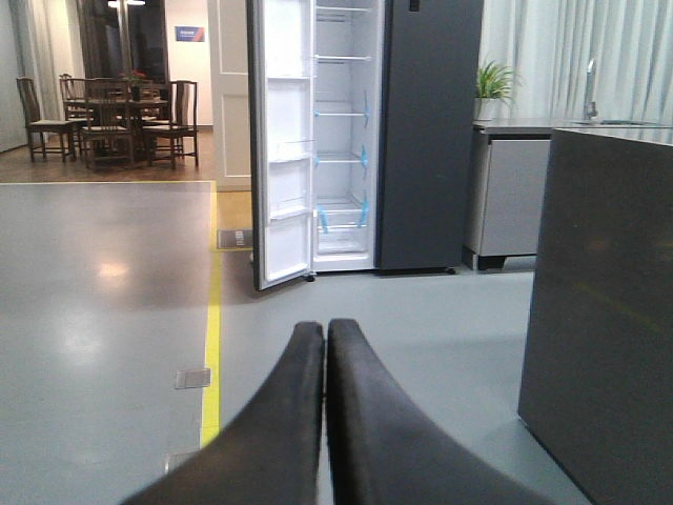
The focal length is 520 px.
### distance from camera to point (338, 260)? Report lengths in meters.
approximately 2.82 m

### What's the distance to point (599, 356) from the camera position? Report lengths in meters.
approximately 1.27 m

### Give the depth of point (382, 31) relative to the camera. Report lengths in meters.
approximately 2.51 m

### how far point (608, 230) from point (382, 31)
Report lengths in meters.
approximately 1.66 m

### Which one's nearer, point (279, 183) or point (608, 230)?
point (608, 230)

### What's the camera's distance to point (389, 138)? Report lengths in meters.
approximately 2.61 m

### How far does point (70, 472) lie from the point of view of this shot? Report lengths in meters.
approximately 1.39 m

### distance point (279, 183) and point (70, 472)
Report lengths in meters.
approximately 1.41 m

